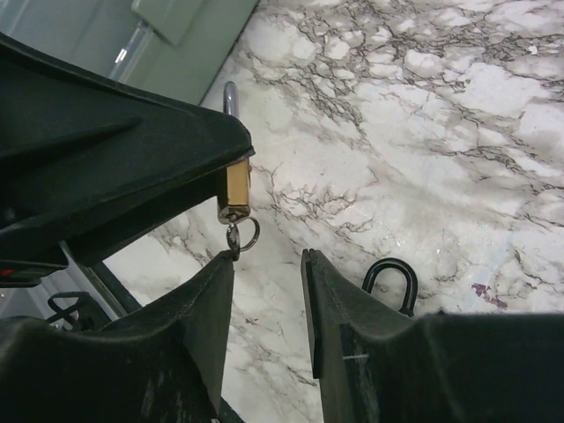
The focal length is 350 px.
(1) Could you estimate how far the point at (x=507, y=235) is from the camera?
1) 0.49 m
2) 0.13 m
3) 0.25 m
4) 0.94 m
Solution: 3)
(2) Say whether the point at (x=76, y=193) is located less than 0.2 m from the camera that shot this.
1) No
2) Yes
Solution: 2)
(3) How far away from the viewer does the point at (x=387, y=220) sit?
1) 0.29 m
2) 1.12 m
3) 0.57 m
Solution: 1)
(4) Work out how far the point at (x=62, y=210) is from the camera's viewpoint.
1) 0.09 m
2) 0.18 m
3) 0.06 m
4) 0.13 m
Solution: 1)
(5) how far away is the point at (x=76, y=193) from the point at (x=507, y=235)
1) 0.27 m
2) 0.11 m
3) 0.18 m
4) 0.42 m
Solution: 1)
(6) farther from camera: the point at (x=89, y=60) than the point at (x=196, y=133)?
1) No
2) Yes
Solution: 2)
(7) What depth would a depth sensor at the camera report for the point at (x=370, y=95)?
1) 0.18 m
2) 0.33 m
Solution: 2)
